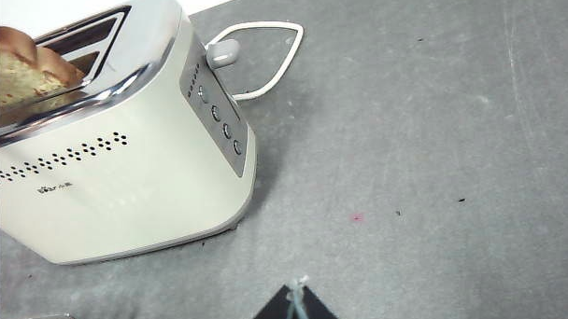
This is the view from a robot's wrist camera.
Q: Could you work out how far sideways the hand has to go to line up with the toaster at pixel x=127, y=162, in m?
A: Left by 0.132 m.
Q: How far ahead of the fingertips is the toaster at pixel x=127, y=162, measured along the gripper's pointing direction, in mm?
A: 199 mm.
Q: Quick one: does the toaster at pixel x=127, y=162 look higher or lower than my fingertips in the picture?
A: Higher.
